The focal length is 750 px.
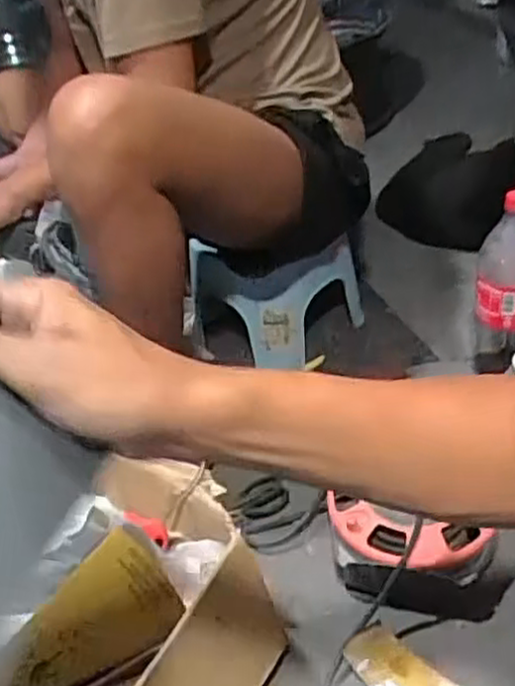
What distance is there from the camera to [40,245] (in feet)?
3.410

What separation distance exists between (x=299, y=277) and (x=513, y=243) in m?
0.306

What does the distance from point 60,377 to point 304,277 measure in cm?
82.8

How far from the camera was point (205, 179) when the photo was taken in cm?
97.2

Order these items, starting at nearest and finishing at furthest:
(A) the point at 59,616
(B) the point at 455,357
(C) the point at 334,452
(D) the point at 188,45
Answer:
(C) the point at 334,452 → (A) the point at 59,616 → (D) the point at 188,45 → (B) the point at 455,357

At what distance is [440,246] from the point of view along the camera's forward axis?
1488 mm

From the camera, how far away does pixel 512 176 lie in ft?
4.692

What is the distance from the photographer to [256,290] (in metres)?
1.135

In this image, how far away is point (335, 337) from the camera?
1.233m

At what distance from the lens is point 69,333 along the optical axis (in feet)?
1.119

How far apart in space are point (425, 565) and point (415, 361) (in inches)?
19.08

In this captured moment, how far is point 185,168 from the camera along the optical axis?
0.941m

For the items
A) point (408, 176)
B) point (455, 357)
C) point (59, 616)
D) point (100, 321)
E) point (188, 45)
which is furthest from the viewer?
point (408, 176)

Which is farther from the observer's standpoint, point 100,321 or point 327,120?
point 327,120

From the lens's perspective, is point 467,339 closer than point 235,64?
No

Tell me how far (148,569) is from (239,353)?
720mm

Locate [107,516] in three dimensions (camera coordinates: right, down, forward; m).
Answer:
(-0.126, 0.146, 0.627)

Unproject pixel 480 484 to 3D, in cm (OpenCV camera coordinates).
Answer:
(12.1, 7.7, 40.1)

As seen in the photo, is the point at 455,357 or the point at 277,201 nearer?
the point at 277,201

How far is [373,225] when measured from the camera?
4.751ft

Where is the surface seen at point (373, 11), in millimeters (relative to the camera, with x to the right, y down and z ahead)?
(242, -685, 1589)

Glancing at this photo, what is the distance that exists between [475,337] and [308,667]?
1.892ft

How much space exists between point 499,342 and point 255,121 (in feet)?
1.702
